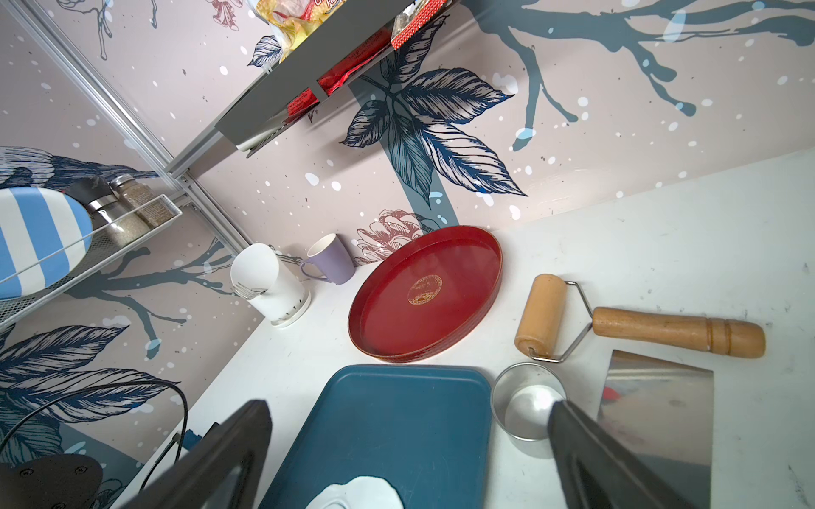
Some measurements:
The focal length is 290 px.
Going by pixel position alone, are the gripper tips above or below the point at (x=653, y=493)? above
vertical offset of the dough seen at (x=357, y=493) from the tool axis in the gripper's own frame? down 0.262 metres
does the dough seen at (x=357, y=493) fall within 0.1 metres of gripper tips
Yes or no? no
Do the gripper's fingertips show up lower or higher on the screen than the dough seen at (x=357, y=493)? higher
